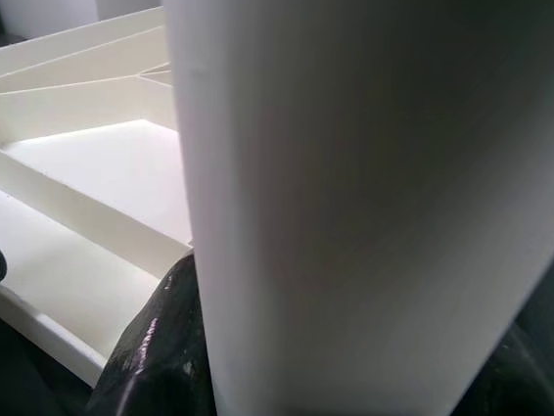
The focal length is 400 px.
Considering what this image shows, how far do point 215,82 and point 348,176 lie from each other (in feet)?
0.063

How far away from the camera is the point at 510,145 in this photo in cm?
4.5

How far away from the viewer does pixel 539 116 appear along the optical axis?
44 mm

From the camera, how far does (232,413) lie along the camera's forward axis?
6.0cm

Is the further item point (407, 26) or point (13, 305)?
point (13, 305)

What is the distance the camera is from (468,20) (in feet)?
0.124

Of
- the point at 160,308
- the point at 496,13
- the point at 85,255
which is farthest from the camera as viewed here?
the point at 85,255

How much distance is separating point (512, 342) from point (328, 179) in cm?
4.1

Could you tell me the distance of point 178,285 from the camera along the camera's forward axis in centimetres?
6.9

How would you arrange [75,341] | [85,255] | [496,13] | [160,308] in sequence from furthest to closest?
[85,255], [75,341], [160,308], [496,13]

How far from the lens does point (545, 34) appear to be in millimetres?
39

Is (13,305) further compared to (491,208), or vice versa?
(13,305)

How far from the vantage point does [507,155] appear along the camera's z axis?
45 mm

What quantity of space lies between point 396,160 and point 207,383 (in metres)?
0.043

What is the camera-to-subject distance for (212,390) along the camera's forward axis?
0.199 feet

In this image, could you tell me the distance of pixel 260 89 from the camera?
0.044 m

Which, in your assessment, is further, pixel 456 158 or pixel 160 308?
pixel 160 308

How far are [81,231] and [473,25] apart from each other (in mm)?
185

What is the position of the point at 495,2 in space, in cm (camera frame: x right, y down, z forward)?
(2.0, -1.9, 3.7)

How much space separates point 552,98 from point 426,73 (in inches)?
0.59

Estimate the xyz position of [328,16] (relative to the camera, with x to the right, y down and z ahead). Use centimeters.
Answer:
(0.5, -1.9, 3.9)

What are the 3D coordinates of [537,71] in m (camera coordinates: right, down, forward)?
(0.027, -0.014, 0.041)
